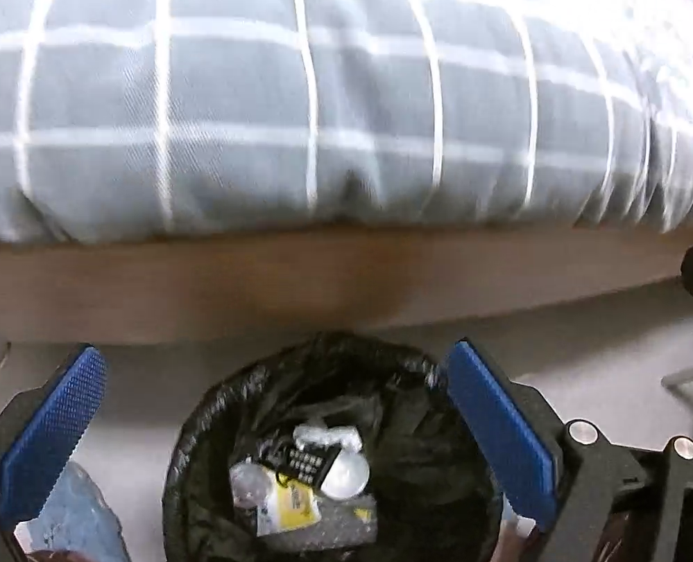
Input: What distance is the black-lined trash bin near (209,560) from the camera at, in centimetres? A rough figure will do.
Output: 29 cm
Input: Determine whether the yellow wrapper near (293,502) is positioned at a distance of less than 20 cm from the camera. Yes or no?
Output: No
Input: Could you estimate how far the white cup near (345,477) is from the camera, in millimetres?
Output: 480 mm
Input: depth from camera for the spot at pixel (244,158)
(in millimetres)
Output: 126 mm
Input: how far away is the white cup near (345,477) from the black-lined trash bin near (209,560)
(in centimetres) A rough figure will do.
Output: 22 cm
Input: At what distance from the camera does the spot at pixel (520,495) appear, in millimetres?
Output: 76 mm
